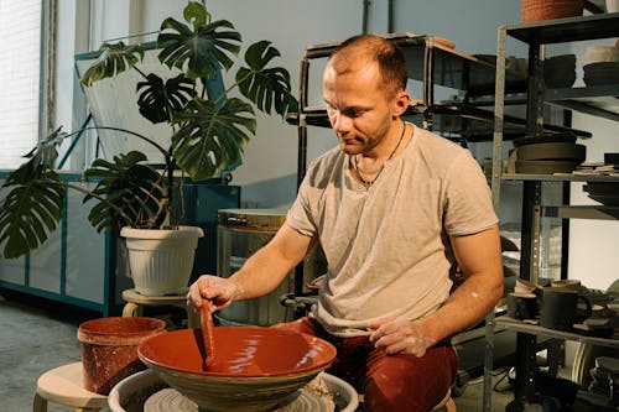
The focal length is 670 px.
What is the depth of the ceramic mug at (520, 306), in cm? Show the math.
Edge pixels: (506, 306), (538, 306)
Physical size ≈ 10.8 cm
Apparent size = 538 - 506 = 32 px
Distance = focal length × physical size / apparent size = 670 × 10.8 / 32 = 226.1 cm
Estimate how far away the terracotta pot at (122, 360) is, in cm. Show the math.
Edge pixels: (77, 329), (165, 329)
Physical size ≈ 21.9 cm
Apparent size = 165 - 77 = 88 px
Distance = focal length × physical size / apparent size = 670 × 21.9 / 88 = 166.7 cm
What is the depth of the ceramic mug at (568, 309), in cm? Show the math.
Edge pixels: (539, 309), (592, 309)
Physical size ≈ 17.4 cm
Apparent size = 592 - 539 = 53 px
Distance = focal length × physical size / apparent size = 670 × 17.4 / 53 = 220.0 cm
